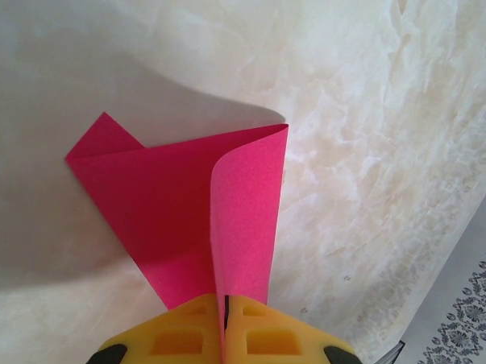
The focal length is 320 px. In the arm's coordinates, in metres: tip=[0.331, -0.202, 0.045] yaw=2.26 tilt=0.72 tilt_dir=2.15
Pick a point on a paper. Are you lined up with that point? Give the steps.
Paper: at (189, 207)
Going straight down, the gripper lands at: (174, 263)
Offset right in the image ≈ 0.007 m
Offset up in the image ≈ 0.021 m
Image right, in the arm's axes = (cos(yaw), sin(yaw)) = (cos(2.26), sin(2.26)) = (-0.636, 0.772)
Image up, in the arm's axes = (-sin(yaw), cos(yaw)) = (-0.772, -0.636)
Move = offset right * image right + offset up * image up = 0.007 * (-0.636, 0.772) + 0.021 * (-0.772, -0.636) = (-0.021, -0.008) m
New position = tip + move = (0.331, -0.202) + (-0.021, -0.008) = (0.310, -0.210) m
Distance to move = sqrt((-0.021)^2 + (-0.008)^2) = 0.022 m
Lined up (within 0.02 m)? 0.022 >= 0.02, so no
